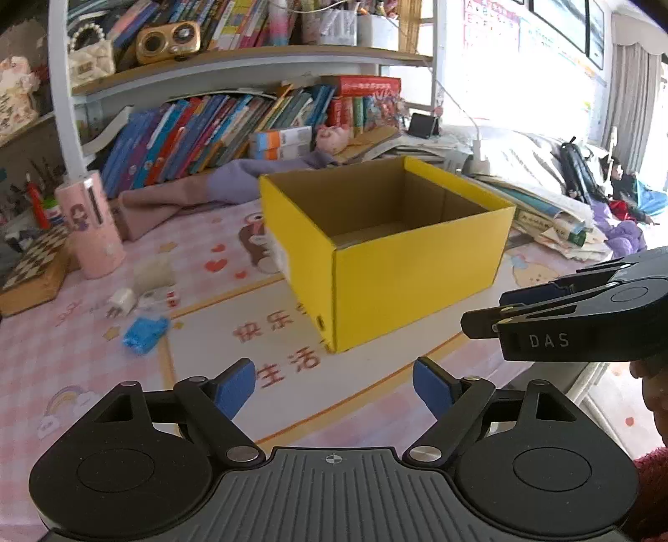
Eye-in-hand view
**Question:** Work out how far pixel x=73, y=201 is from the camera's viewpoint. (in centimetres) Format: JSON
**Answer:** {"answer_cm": 32.9}

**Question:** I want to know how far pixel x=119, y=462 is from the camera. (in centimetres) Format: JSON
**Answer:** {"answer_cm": 4.9}

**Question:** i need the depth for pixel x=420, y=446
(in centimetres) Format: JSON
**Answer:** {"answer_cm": 6.3}

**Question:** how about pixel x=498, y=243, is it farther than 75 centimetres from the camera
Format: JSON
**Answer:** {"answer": false}

